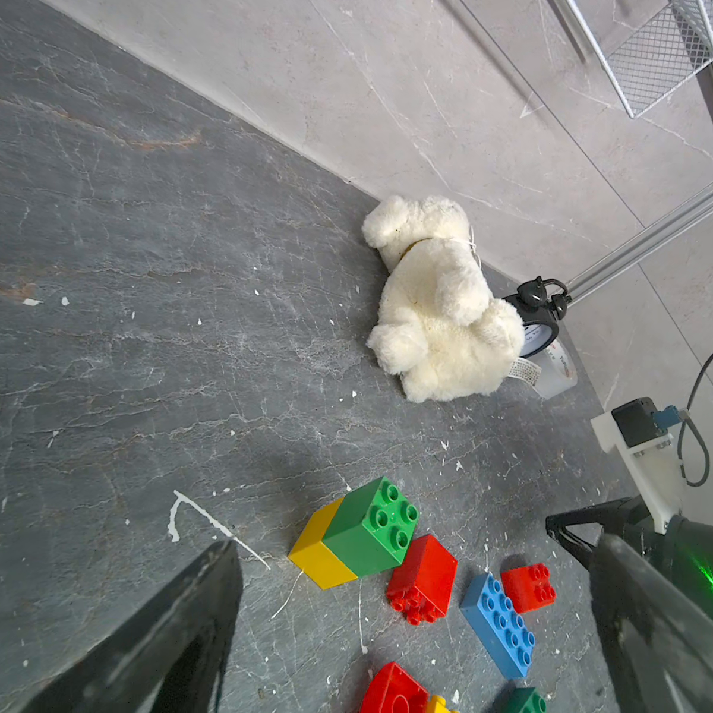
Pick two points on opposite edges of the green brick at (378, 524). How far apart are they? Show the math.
Actual span ≈ 4.8 cm
Edge pixels: (342, 561), (404, 498)
Span in pixels = √((404 − 342)² + (561 − 498)²) = 88 px
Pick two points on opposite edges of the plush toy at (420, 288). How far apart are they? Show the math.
Actual span ≈ 22.1 cm
Edge pixels: (377, 206), (476, 393)
Span in pixels = √((476 − 377)² + (393 − 206)²) = 212 px
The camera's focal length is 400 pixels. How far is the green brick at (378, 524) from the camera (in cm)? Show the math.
Depth = focal length × actual span / span in pixels = 400 × 4.8 / 88 = 21.8 cm
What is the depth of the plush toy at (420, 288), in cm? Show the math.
Depth = focal length × actual span / span in pixels = 400 × 22.1 / 212 = 41.7 cm
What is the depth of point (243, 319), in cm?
31.3
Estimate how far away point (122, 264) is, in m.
0.269
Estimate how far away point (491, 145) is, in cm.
58.5
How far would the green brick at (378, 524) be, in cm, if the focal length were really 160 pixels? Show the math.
Depth = focal length × actual span / span in pixels = 160 × 4.8 / 88 = 8.7 cm
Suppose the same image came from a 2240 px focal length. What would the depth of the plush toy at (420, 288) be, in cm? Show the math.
Depth = focal length × actual span / span in pixels = 2240 × 22.1 / 212 = 233.5 cm
